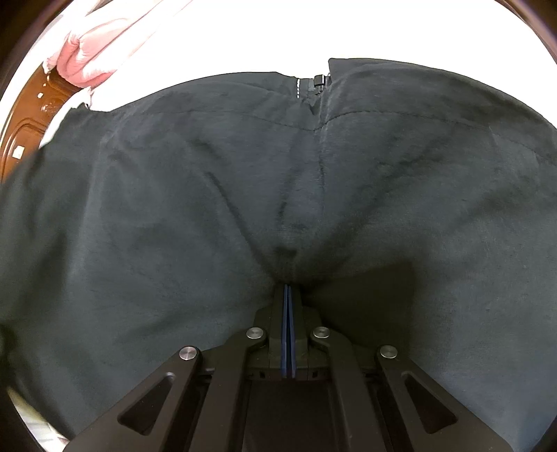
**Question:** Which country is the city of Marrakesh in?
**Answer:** Morocco

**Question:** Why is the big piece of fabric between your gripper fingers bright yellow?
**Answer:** It isn't yellow; the fabric between your fingers is dark, close to black.

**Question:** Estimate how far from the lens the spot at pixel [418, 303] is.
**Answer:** around 88 millimeters

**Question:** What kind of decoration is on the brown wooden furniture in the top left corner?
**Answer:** Carved, curved detailing

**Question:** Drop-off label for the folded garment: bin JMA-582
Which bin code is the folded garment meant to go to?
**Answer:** The folded garment should go to bin JMA-582.

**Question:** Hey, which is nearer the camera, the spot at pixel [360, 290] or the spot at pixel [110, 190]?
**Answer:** the spot at pixel [360, 290]

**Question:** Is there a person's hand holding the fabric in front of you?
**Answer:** No, there is no person's hand visible holding the fabric.

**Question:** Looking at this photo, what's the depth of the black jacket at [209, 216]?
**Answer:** around 126 millimeters

